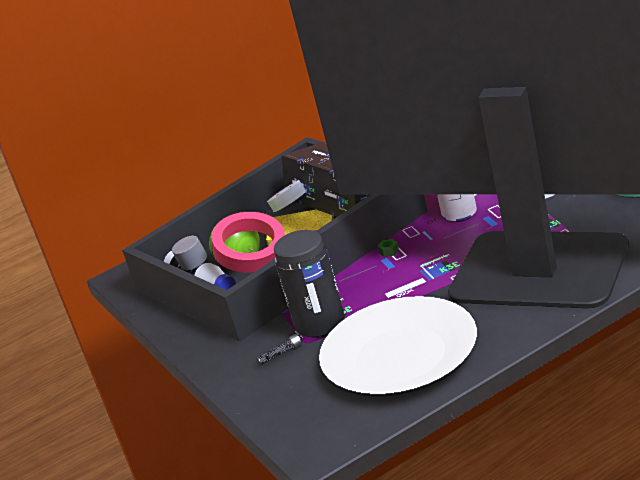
the monitor at <487, 124> to the bolt at <280, 349> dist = 1.3 feet
the cylinder at <189, 253> to the point at <556, 165> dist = 1.8 feet
the point at <330, 90> to the point at <403, 366> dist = 1.3 feet
the point at <609, 115> to the point at <53, 173> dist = 3.2 feet
the point at <470, 212> to the point at <192, 151> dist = 1.9 feet
the cylinder at <189, 253> camera depth = 6.1 feet
deeper of the monitor at <487, 124> and the point at <192, 151> = the point at <192, 151>
the point at <53, 173> or the bolt at <280, 349> in front = the bolt at <280, 349>
